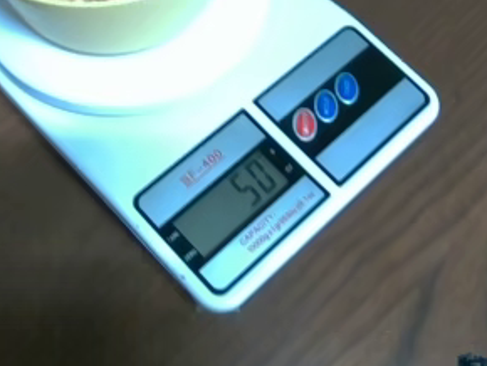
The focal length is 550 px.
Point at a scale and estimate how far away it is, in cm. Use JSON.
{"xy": [229, 130], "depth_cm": 24.3}
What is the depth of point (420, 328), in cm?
22.7
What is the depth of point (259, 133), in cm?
24.4
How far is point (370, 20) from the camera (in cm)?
29.5
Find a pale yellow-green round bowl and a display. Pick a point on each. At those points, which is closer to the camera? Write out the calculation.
Pale yellow-green round bowl: pixel (125, 26), depth ≈ 21.3 cm
Display: pixel (251, 185), depth ≈ 23.5 cm
Depths: 21.3 < 23.5
Closer: pale yellow-green round bowl
